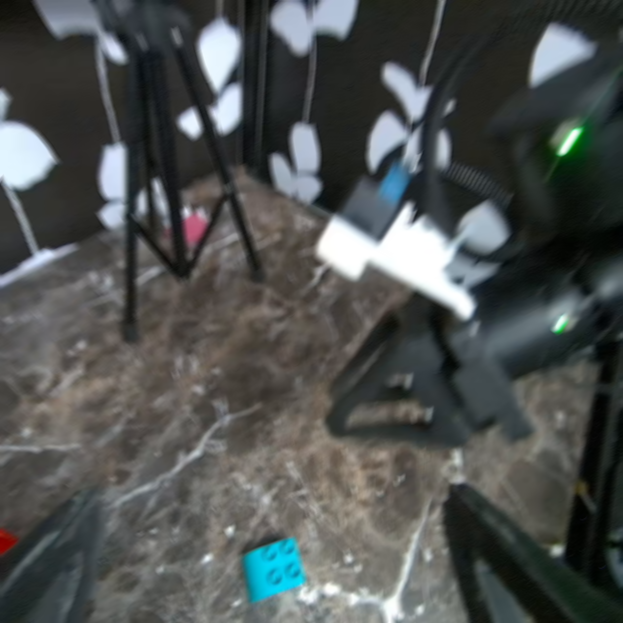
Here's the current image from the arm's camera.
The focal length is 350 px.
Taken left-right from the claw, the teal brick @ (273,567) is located 0.004 metres right.
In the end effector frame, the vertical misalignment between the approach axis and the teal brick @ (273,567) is 0.238 metres down.
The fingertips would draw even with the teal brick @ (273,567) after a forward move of 0.109 metres.
